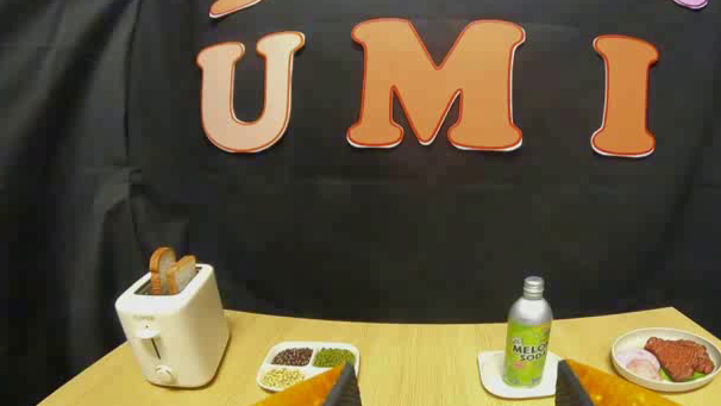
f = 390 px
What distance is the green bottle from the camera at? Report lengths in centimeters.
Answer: Around 44.7cm
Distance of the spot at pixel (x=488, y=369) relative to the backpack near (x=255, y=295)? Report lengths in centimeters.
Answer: I can't answer that: there isn't a backpack in the photo.
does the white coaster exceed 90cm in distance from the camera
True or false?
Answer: False
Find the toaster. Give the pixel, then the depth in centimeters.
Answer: (x=173, y=335), 46.9cm
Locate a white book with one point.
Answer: I don't see a white book.
